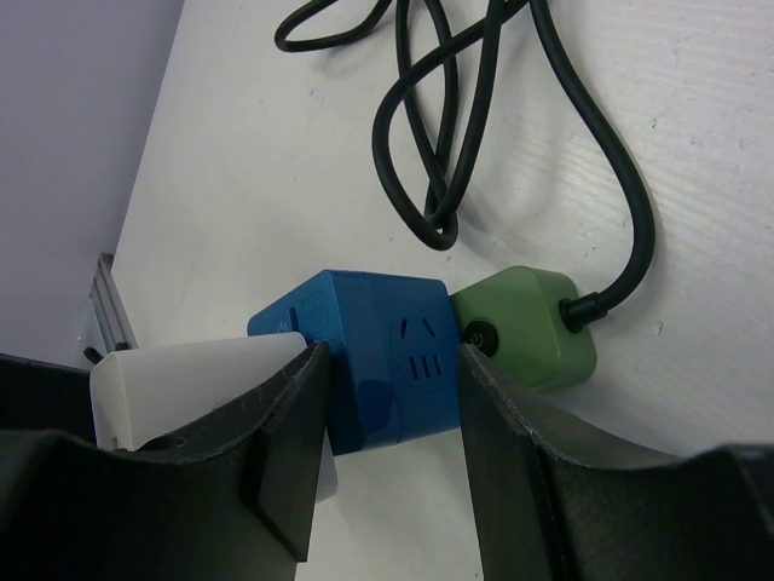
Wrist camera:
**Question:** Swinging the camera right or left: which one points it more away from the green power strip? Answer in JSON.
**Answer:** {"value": "left"}

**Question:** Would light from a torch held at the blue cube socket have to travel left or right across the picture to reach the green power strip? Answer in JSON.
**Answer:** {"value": "right"}

